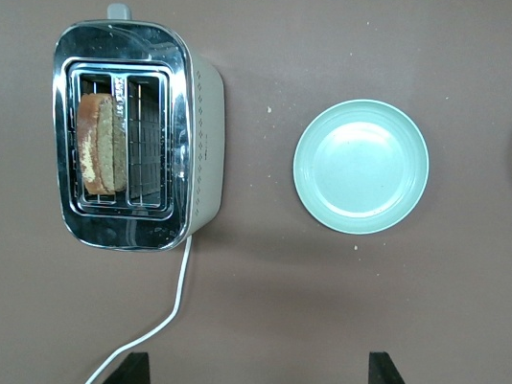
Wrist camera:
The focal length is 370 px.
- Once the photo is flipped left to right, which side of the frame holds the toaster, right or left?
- Right.
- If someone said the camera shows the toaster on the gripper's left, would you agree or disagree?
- Agree.
